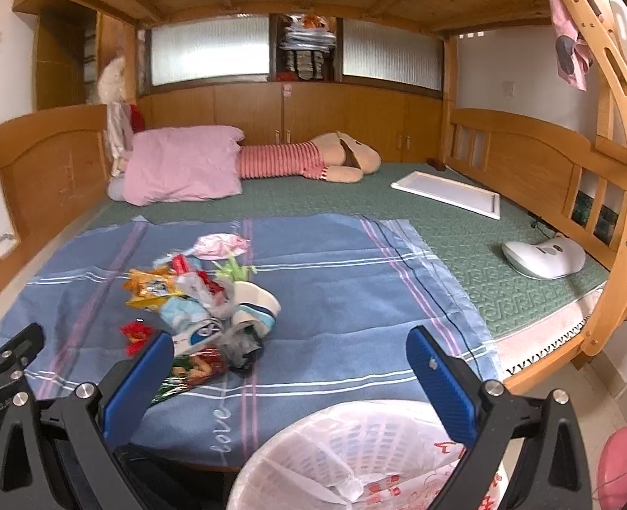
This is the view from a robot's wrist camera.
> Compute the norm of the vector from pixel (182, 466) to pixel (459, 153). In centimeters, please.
195.4 centimeters.
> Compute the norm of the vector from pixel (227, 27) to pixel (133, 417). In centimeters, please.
181.3 centimeters.
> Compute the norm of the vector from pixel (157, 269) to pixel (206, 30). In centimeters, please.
151.5 centimeters.
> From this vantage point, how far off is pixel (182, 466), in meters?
0.287 meters.
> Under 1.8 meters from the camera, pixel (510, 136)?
Yes.
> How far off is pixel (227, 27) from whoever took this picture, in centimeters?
116.2 centimeters.
